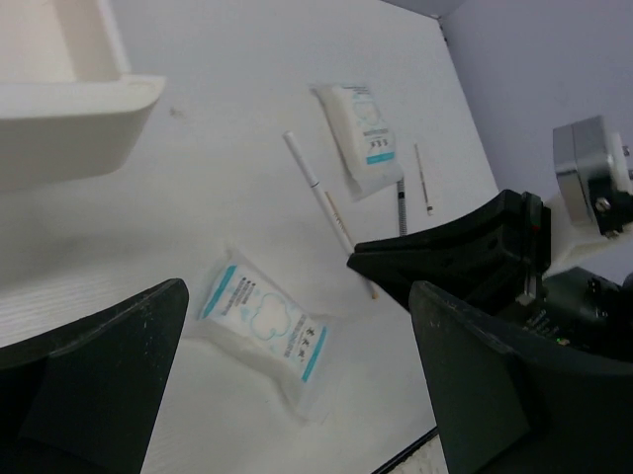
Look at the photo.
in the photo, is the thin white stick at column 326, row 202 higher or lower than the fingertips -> Higher
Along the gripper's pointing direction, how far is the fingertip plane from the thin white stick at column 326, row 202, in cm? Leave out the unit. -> 27.5
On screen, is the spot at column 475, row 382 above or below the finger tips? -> Below
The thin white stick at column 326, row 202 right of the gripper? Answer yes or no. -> Yes
